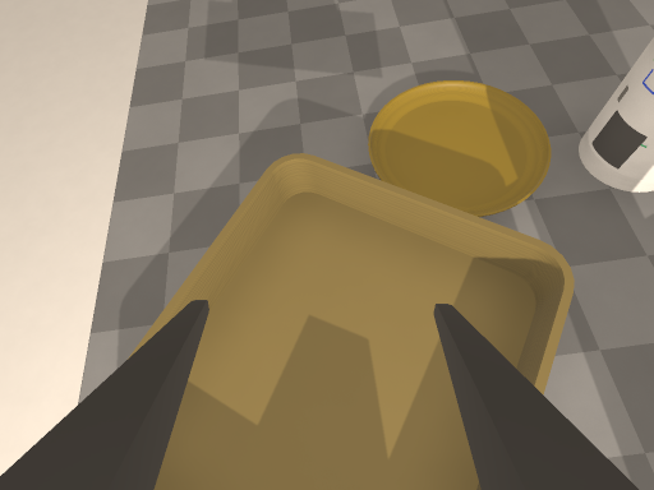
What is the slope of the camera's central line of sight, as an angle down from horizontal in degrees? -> 63°
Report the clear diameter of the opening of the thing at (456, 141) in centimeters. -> 14.0 centimetres
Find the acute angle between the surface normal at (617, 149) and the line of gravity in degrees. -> 90°
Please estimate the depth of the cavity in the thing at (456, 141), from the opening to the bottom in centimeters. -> 0.9 centimetres
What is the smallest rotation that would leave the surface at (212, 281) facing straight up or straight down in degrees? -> 90°
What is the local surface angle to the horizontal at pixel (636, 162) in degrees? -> 90°
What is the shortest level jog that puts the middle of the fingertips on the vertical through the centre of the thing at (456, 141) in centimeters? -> 19.8 centimetres
